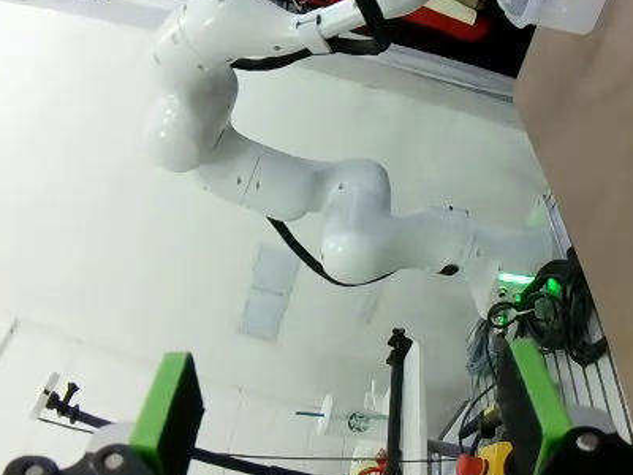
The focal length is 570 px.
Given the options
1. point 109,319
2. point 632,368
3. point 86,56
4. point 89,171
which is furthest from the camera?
point 109,319

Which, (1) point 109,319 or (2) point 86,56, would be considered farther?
(1) point 109,319

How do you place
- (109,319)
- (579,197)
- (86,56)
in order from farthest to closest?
1. (109,319)
2. (86,56)
3. (579,197)

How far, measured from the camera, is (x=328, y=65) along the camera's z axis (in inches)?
77.05

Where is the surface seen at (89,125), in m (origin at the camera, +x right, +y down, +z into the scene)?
(-0.923, -0.438, 2.152)

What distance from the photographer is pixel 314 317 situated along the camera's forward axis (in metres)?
2.60

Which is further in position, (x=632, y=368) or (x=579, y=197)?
(x=579, y=197)

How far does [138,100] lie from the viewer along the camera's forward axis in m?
2.06

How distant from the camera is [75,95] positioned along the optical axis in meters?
2.08

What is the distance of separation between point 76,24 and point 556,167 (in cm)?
184.8

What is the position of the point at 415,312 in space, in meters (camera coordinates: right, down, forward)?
(0.436, 0.337, 2.488)

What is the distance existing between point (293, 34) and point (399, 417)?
0.89 metres

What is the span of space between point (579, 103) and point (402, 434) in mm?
824

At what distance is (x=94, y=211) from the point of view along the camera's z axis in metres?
2.42

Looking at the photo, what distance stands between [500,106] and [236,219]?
1.14 metres

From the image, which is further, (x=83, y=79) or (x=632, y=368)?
(x=83, y=79)

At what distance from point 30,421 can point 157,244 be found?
1189mm

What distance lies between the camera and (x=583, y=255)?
57.3 centimetres

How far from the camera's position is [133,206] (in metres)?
2.37

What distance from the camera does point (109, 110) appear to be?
2.10 metres

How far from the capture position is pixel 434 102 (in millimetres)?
1931

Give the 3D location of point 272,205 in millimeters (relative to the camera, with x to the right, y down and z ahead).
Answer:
(-70, -52, 915)

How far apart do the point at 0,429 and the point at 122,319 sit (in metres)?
0.89
